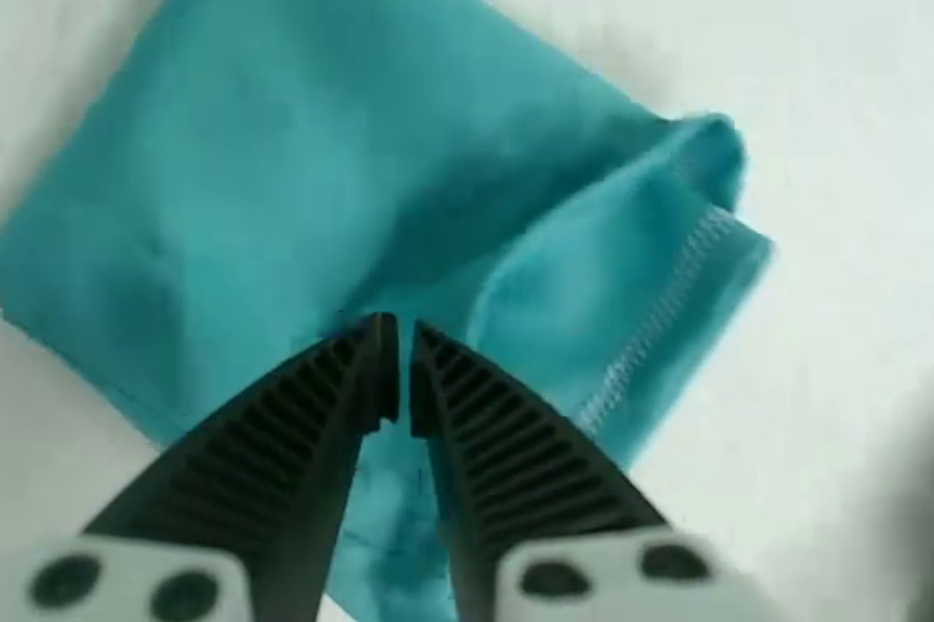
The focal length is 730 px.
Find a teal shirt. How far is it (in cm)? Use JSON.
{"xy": [276, 168], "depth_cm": 20.2}
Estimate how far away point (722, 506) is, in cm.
22.2
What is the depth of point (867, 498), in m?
0.226
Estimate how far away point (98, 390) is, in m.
0.203
